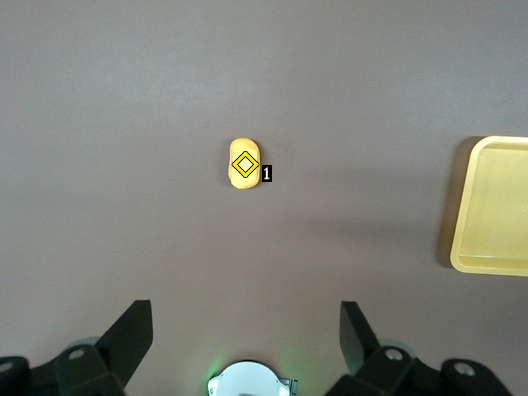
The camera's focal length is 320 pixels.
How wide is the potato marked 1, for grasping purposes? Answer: My estimate is 5.8 cm.
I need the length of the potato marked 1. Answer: My estimate is 9.2 cm.
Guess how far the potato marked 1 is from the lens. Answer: Close to 56.8 cm.
